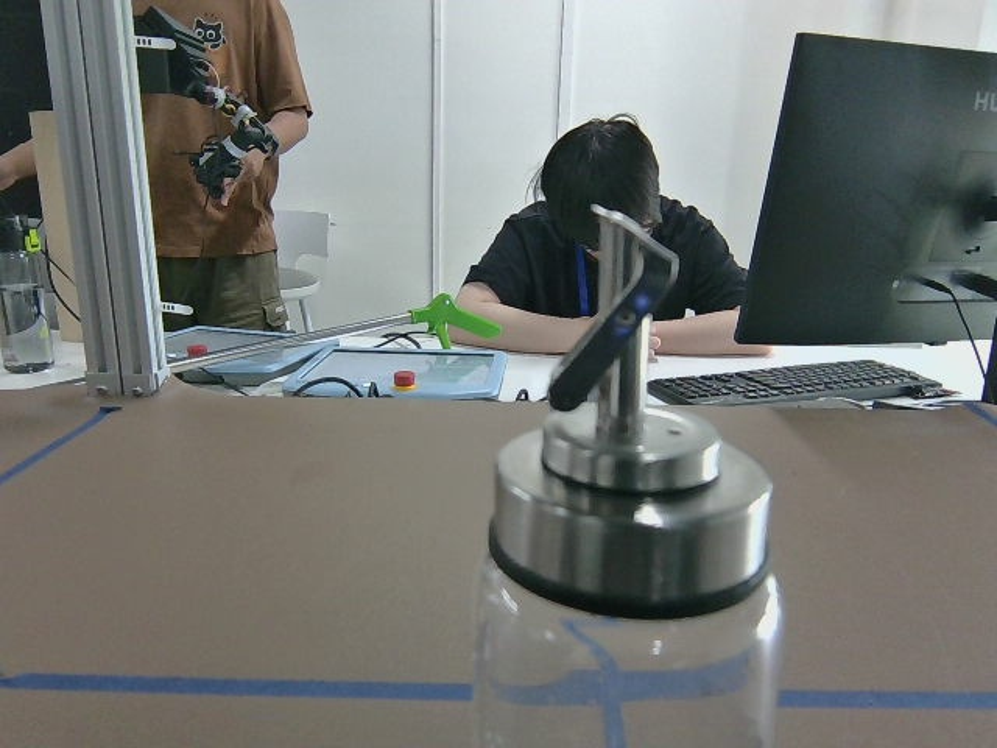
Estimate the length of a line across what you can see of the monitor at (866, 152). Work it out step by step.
Actual size ≈ 32.1 cm
Edges: (866, 41), (866, 343)
Apparent size = 343 - 41 = 302 px
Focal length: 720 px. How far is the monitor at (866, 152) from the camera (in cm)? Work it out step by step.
Depth = focal length * actual size / apparent size = 720 * 32.1 / 302 = 76.5 cm
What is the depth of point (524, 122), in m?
2.446
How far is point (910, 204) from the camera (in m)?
0.770
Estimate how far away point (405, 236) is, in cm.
253.3
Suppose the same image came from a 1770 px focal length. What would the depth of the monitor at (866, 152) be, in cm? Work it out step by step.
Depth = focal length * actual size / apparent size = 1770 * 32.1 / 302 = 188.1 cm
